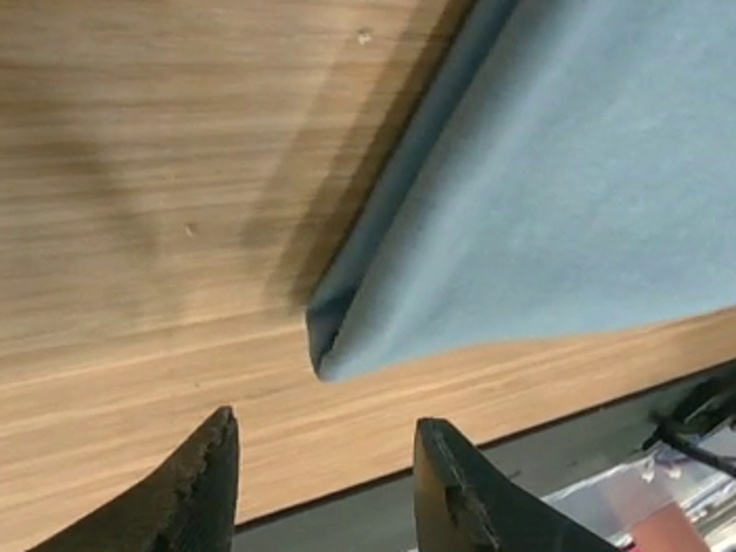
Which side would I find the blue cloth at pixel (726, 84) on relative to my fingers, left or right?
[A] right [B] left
[A] right
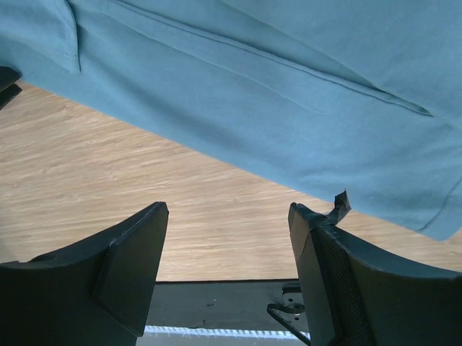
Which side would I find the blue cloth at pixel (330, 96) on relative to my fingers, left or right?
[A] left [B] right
[B] right
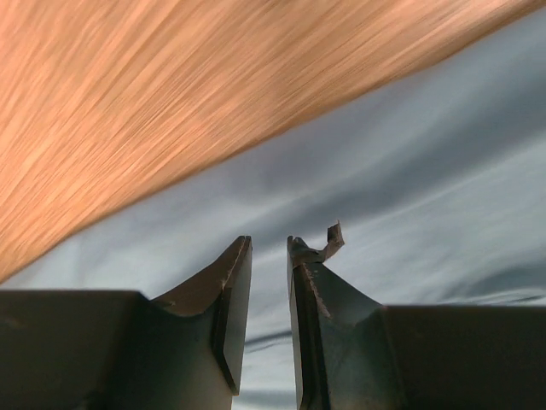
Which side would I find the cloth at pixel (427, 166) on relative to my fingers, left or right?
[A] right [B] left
[A] right
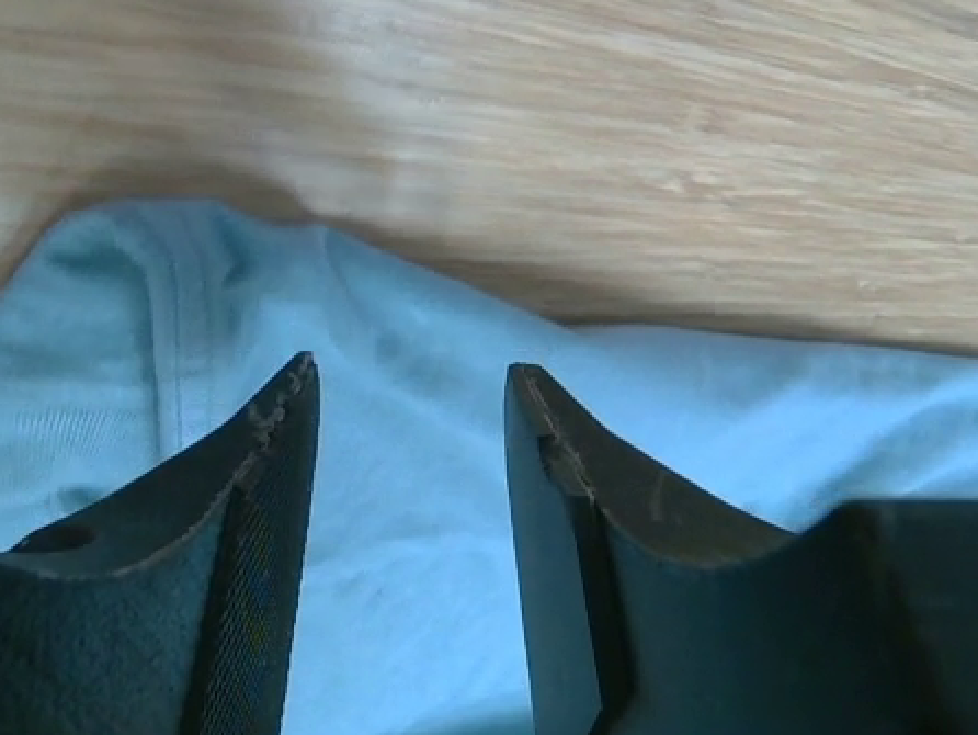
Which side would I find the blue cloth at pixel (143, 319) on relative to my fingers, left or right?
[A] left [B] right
[A] left
